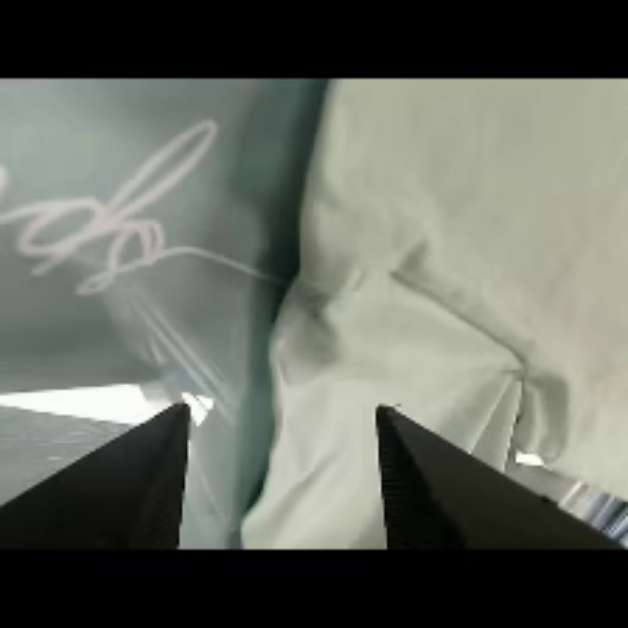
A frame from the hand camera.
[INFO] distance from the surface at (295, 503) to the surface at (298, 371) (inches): 3
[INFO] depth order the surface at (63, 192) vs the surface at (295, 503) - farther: surface at (295, 503)
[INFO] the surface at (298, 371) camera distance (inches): 9
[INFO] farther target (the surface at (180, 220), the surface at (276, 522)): surface at (276, 522)
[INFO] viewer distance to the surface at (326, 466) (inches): 11
